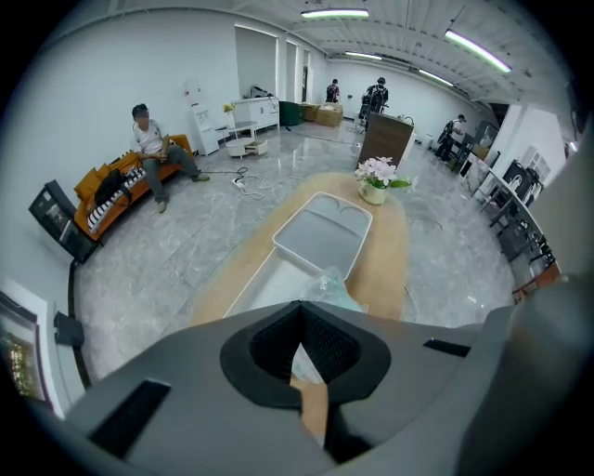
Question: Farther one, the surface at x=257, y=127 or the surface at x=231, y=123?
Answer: The surface at x=257, y=127.

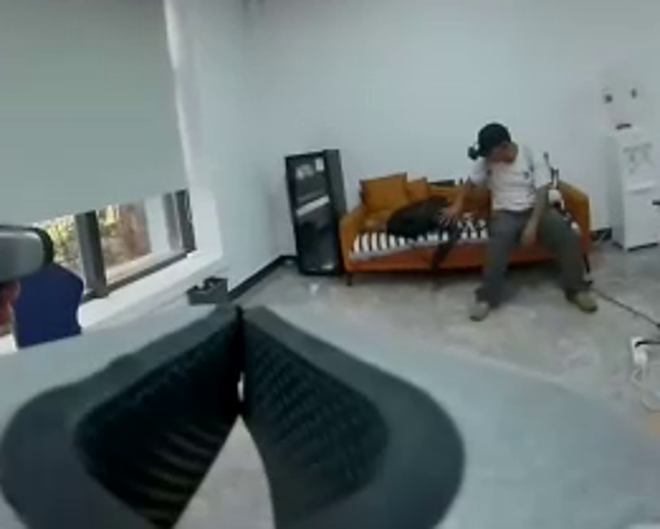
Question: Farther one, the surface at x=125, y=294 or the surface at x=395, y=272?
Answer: The surface at x=395, y=272.

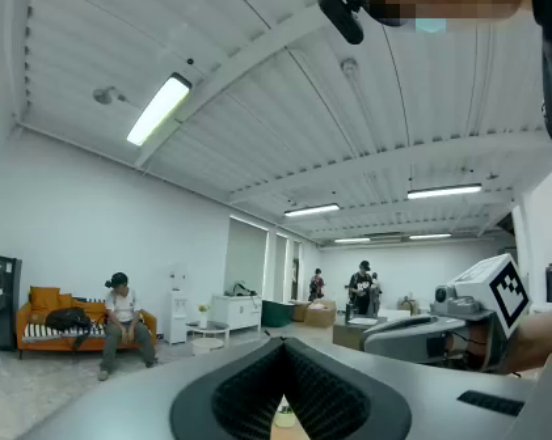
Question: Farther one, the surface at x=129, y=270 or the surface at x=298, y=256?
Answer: The surface at x=298, y=256.

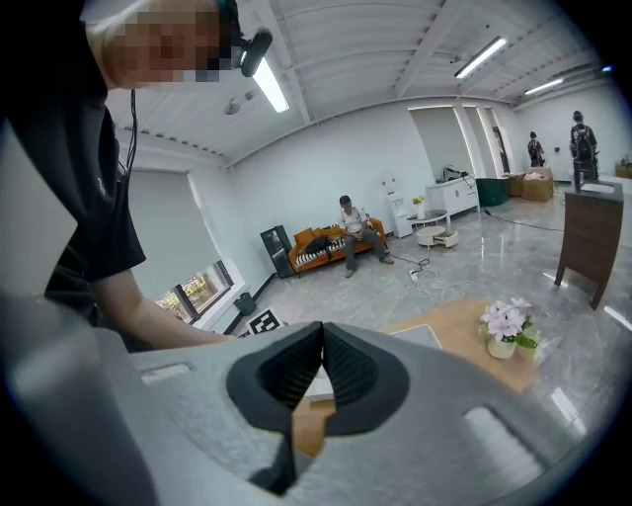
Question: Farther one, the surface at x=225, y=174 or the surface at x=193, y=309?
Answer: The surface at x=225, y=174.

